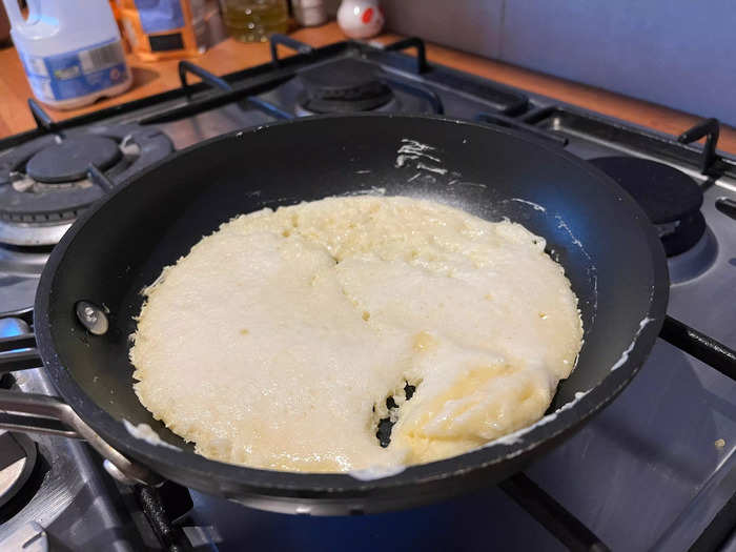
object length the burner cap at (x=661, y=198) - 7.2 cm.
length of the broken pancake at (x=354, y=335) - 23.1 cm.
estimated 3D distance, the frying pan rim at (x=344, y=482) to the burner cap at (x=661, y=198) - 27.0 cm.
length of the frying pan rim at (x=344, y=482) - 22.5 cm.
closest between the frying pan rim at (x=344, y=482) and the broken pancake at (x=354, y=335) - The frying pan rim.
